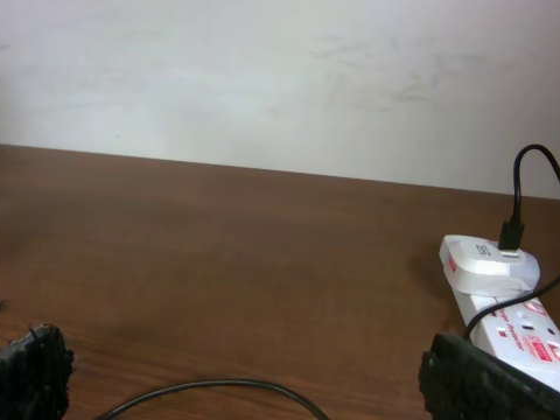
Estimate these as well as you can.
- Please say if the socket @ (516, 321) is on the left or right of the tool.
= right
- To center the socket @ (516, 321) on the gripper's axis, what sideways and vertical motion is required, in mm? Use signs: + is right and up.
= 217, -141
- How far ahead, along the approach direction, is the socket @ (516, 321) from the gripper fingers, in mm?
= 172
